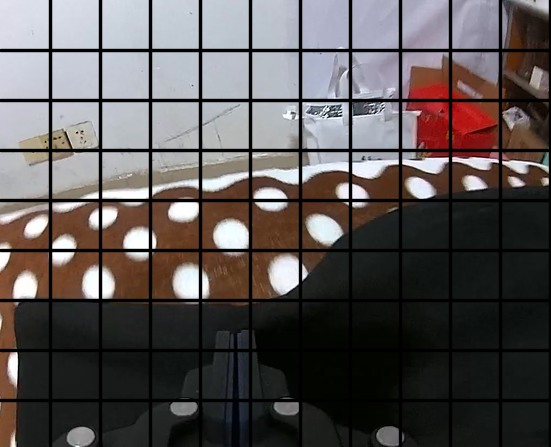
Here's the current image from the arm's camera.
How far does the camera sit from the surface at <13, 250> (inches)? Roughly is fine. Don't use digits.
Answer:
eight inches
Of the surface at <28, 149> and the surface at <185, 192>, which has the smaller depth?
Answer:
the surface at <185, 192>
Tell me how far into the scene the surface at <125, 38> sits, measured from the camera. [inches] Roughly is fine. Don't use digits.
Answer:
twenty-six inches
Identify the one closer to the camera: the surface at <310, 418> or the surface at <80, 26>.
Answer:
the surface at <310, 418>
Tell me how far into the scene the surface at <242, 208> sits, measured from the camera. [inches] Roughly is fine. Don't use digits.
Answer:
ten inches
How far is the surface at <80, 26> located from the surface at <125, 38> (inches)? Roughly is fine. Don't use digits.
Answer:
five inches
